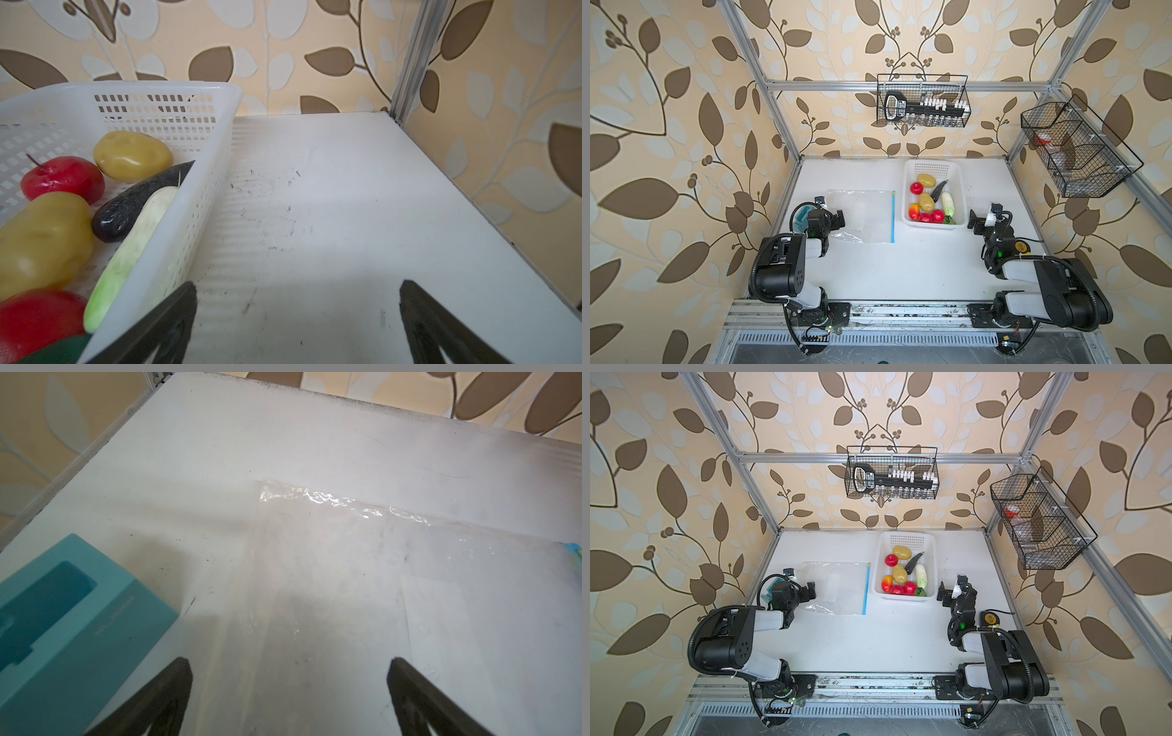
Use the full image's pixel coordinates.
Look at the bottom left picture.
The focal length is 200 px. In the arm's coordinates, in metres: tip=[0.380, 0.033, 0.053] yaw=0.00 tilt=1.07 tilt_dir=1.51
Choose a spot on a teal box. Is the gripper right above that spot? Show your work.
Teal box: pixel (78, 639)
Spot straight below the gripper: (281, 679)
Gap right in the image ≈ -0.088 m
Gap up in the image ≈ 0.010 m
Image right, in the arm's axes = (cos(yaw), sin(yaw)) = (cos(0.00), sin(0.00)) = (1.000, 0.000)
Image up, in the arm's axes = (-sin(yaw), cos(yaw)) = (0.000, 1.000)
Move = gap right * image right + gap up * image up = -0.088 * (1.000, 0.000) + 0.010 * (0.000, 1.000) = (-0.088, 0.010) m
Goal = tip + move = (0.380, 0.033) + (-0.088, 0.010) = (0.292, 0.043) m
Length of the move = sqrt((-0.088)^2 + 0.010^2) = 0.089 m
Lined up (within 0.02 m)? 0.089 >= 0.02, so no
